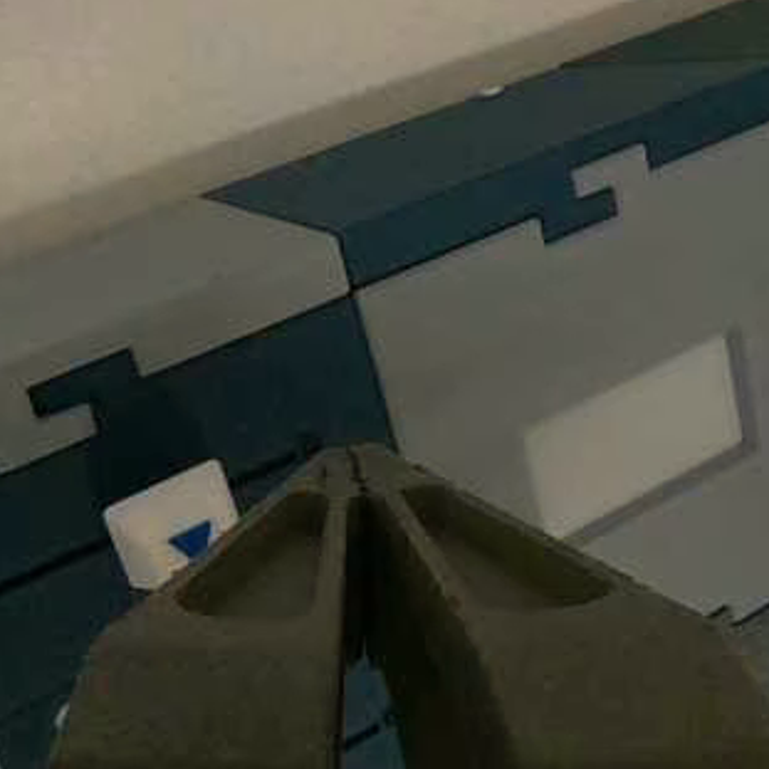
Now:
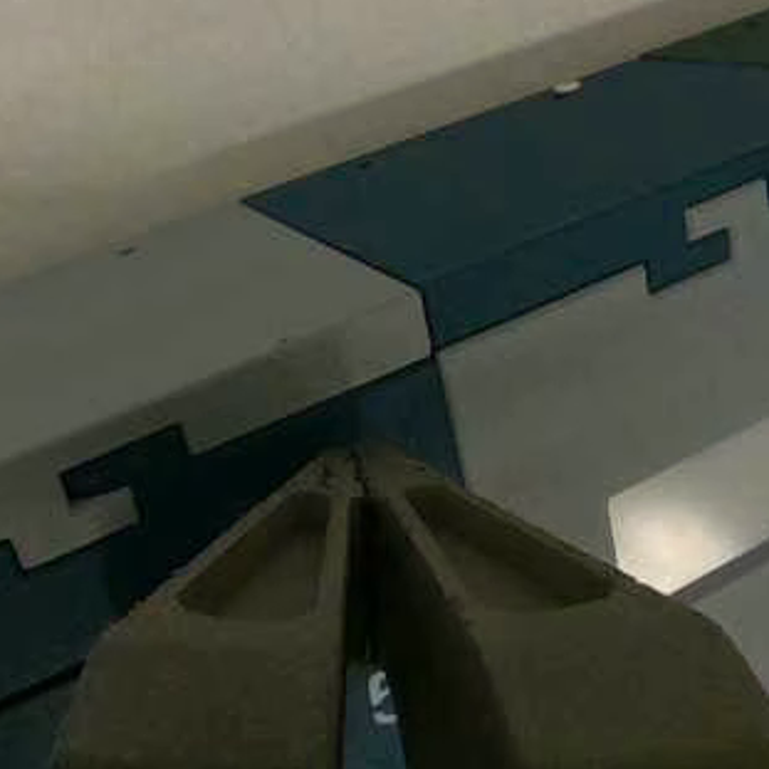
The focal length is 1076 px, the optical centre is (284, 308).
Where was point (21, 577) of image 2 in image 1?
out of view
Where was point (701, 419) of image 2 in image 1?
[602, 359]
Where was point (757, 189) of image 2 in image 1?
[637, 153]
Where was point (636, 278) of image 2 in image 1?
[531, 230]
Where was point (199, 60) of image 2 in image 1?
[160, 75]
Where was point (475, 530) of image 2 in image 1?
on the gripper
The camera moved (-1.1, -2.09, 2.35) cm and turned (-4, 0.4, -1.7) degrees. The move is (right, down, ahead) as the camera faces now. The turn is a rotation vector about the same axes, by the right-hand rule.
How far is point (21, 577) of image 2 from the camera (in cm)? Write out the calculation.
In image 1: out of view, so can't triangulate
Depth ~ 13.5 cm
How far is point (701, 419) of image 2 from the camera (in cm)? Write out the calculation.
In image 1: (602, 359)
Lens distortion: small
Without the rotation = (602, 359) rotated by (4, -0.4, 1.7) degrees = (593, 293)
Disparity in y = 293 - 419 = -126 px
Pixels from centre = 293 - 308 = -15 px
Depth = (focal length * move down - pixels from centre * move ahead) / disparity = (1076 * (-2.09) - (-15) * 2.35) / (-126) = (-2248.84 - (-35.25)) / (-126) = -2213.59 / (-126) = 17.6 cm
